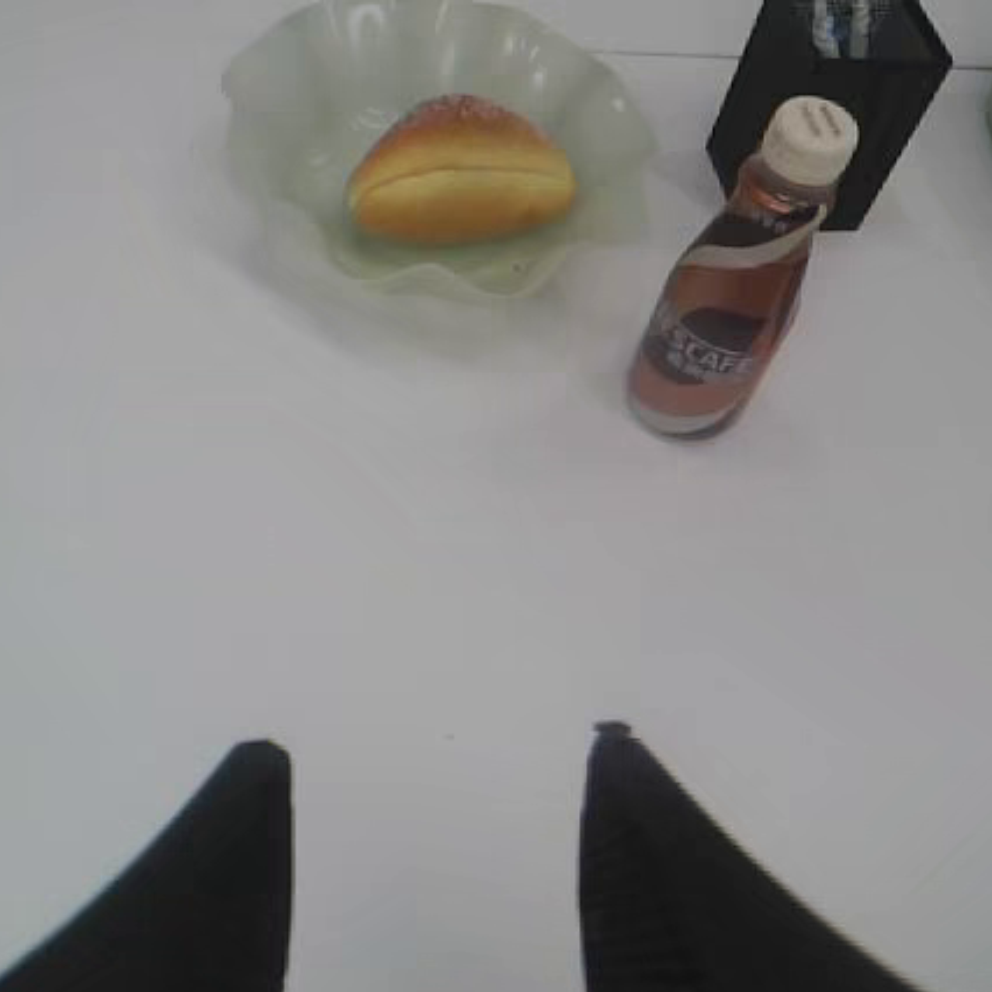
### Would a ruler show the coffee bottle at pixel 725,313 as wider than 100 mm?
[A] Yes
[B] No
B

### Give an estimate of the overall length of the coffee bottle at pixel 725,313.
[A] 161 mm
[B] 298 mm
A

### Report the depth value at the coffee bottle at pixel 725,313.
[A] 467 mm
[B] 139 mm
[C] 255 mm
A

